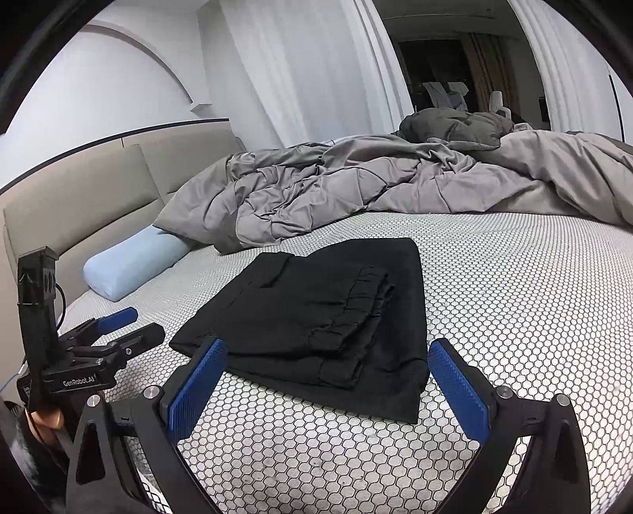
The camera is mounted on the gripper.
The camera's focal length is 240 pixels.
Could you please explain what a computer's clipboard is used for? It temporarily holds copied or cut content so that it can be pasted elsewhere.
Given point (520,219) and the light blue pillow near (135,261), return the one closer to the camera. point (520,219)
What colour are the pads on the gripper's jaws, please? Blue
I need the depth offset of point (393,97) relative to point (412,218), please. I need it in centimetres. Leave out the unit. 90.5
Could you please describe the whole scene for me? A bed with a patterned sheet has a folded black garment lying on it, with a rumpled grey duvet and a light blue pillow further back. Black gripper jaws with blue pads are in the foreground, and another similar gripper is held by a hand on the left. Behind the bed are a padded headboard, pale curtains and a dark opening or reflection.
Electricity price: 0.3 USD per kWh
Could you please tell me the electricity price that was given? 0.3 USD per kWh
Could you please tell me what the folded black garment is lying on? The bed sheet
